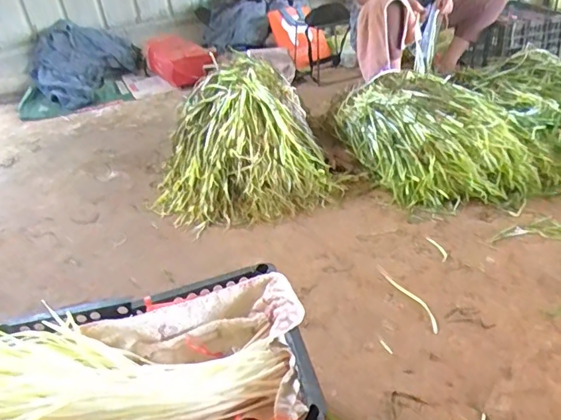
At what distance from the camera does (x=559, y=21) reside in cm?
235.4

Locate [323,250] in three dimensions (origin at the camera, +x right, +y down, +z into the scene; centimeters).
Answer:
(12.0, 11.4, 135.3)

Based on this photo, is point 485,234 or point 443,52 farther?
point 443,52

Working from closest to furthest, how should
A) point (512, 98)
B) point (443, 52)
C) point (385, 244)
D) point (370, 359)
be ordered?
point (370, 359) → point (385, 244) → point (512, 98) → point (443, 52)

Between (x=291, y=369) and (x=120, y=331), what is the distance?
27.8cm

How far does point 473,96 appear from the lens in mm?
1650

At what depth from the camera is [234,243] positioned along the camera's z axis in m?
1.442

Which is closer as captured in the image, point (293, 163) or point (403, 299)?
point (403, 299)

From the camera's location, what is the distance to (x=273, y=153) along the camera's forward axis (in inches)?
62.39

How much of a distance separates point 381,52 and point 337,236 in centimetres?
109.2

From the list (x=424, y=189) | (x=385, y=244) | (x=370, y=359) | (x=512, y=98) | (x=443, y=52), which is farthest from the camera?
(x=443, y=52)

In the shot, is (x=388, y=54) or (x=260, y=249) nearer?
(x=260, y=249)

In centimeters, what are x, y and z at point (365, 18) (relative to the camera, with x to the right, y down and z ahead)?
(38.2, -85.5, 217.2)

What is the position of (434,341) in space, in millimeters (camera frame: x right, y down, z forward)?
(325, 277, 1024)

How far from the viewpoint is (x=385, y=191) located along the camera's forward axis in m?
1.577

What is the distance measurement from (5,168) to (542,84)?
2306mm

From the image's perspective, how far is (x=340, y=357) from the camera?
1.016m

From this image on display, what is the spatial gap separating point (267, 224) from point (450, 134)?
619 mm

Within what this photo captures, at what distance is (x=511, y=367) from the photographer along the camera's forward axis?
95.2cm

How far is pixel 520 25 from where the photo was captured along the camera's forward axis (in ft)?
7.917

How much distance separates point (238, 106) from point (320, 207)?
0.432m

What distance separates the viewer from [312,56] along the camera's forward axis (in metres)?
2.675

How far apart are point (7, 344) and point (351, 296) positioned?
728 millimetres
